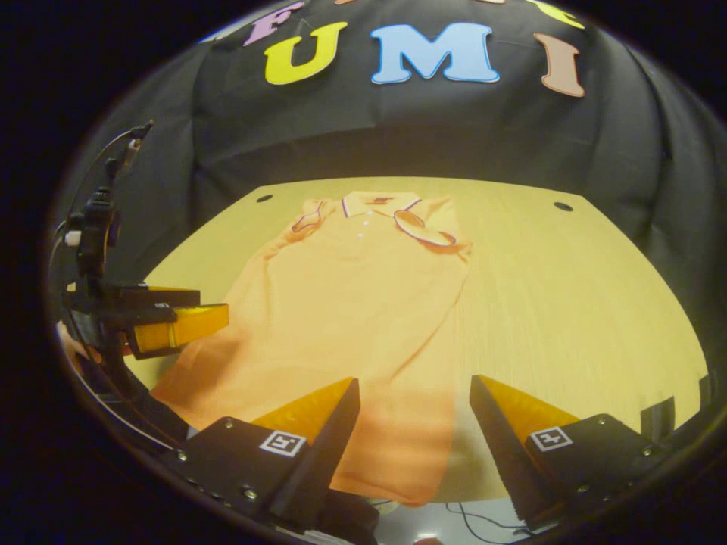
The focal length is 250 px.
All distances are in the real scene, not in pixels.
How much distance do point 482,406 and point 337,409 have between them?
0.262 feet

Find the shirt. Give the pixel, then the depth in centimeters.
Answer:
(335, 303), 28.2 centimeters

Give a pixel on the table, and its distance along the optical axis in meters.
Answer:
(578, 303), 0.211 meters

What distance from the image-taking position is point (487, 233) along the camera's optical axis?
35.7cm

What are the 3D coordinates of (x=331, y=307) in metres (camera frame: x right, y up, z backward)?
(-0.038, -0.045, -0.276)

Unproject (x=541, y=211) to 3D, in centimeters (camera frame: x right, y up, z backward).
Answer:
(37.5, 15.7, -40.2)

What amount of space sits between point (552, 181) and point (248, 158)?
3.357ft

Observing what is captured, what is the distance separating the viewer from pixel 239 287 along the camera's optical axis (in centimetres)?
32.1

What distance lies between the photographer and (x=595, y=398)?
117 millimetres

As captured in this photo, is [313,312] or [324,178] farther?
[324,178]

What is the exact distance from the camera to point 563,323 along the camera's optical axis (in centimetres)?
19.7

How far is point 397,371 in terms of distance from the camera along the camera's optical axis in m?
0.199

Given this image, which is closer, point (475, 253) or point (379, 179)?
point (475, 253)

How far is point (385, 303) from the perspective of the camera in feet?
0.879

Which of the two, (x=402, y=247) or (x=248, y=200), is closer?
(x=402, y=247)

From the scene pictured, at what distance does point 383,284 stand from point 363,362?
11.8 centimetres

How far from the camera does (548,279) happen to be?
25.2 centimetres

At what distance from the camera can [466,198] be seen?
478 mm

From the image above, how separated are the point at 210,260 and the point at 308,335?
12.95 inches
